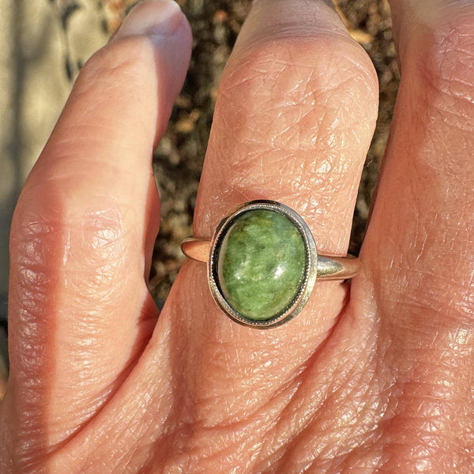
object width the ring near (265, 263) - 2 centimetres.
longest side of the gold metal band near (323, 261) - 2 centimetres.
